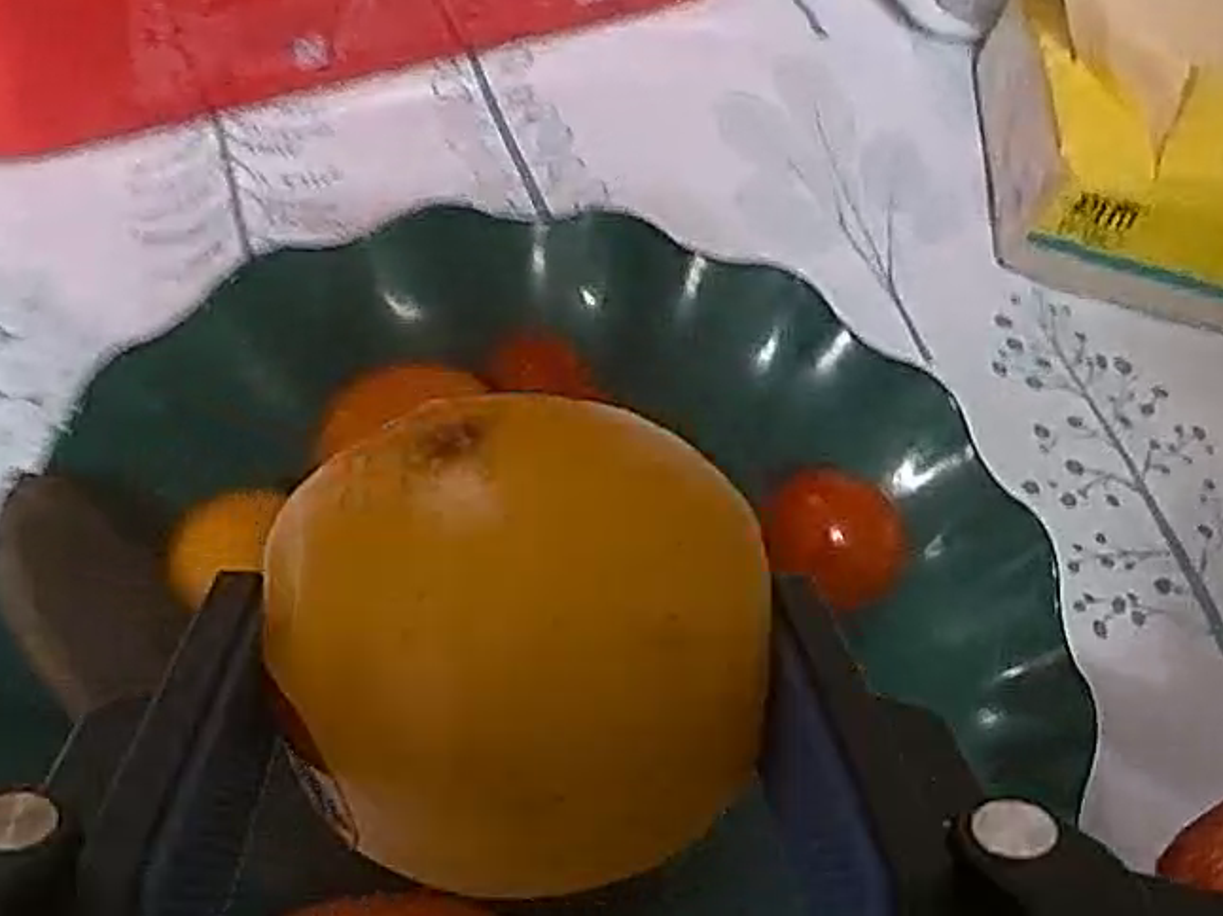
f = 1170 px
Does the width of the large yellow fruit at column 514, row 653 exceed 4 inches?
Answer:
No
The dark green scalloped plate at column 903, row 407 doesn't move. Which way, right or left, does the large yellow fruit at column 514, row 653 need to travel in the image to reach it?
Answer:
right
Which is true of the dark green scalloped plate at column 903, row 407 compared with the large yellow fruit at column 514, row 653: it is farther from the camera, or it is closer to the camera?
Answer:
farther
